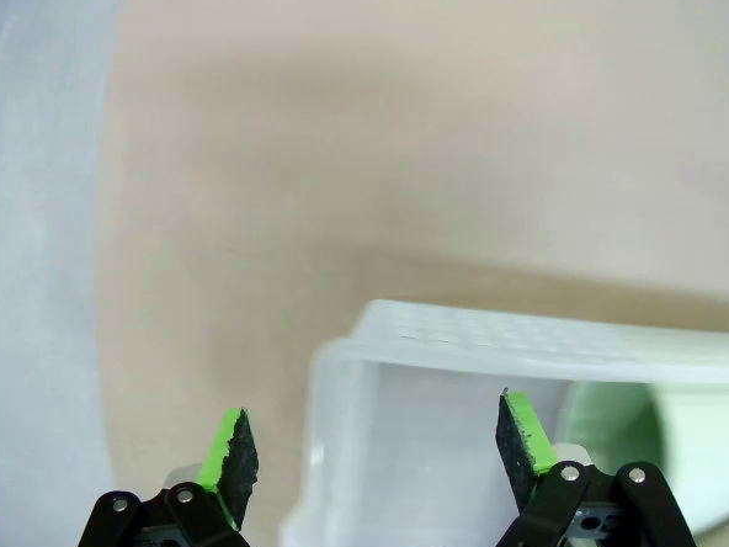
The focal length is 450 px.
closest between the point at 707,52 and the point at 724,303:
point at 707,52
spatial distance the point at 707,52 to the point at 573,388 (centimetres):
16.8
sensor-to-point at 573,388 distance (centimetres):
18.2
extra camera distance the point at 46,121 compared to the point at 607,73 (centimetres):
16.7
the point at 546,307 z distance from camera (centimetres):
17.5
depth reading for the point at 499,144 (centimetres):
16.0
